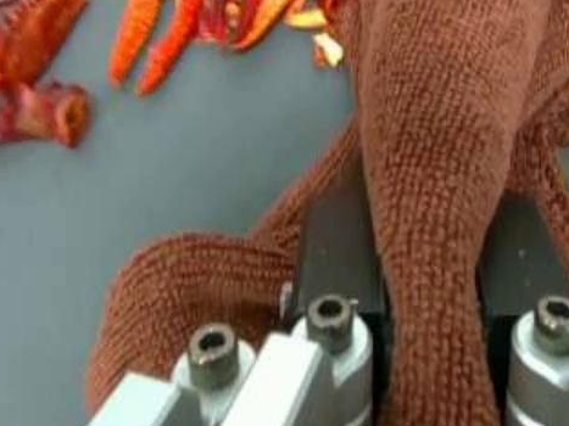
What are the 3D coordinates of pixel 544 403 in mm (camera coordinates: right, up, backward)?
(38, -21, -84)

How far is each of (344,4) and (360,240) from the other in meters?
0.08

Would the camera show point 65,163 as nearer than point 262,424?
No

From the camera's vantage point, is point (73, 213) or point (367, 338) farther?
point (73, 213)

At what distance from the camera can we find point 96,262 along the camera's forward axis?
0.455 ft

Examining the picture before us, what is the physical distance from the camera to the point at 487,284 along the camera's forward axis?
0.10m

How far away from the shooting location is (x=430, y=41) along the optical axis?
0.10m

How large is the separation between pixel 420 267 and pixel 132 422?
0.05 m

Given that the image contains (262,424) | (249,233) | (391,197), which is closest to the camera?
(262,424)

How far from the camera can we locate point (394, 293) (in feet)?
0.31

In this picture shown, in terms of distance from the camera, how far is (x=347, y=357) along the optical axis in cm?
8.8

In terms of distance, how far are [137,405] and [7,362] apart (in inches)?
2.46

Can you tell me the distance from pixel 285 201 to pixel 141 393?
2.46 inches

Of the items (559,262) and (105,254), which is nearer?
(559,262)

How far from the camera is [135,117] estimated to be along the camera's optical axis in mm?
154

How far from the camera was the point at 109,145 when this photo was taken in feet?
0.49

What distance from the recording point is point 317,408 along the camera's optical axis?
0.08 meters

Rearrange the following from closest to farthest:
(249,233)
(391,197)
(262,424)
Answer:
(262,424)
(391,197)
(249,233)

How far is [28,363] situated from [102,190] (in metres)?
0.03

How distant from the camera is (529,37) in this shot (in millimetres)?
109

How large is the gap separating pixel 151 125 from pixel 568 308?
10.4cm

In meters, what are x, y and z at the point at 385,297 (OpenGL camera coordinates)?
(0.017, -0.010, -0.097)

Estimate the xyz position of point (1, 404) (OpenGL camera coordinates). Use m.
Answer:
(-0.055, -0.028, -0.127)
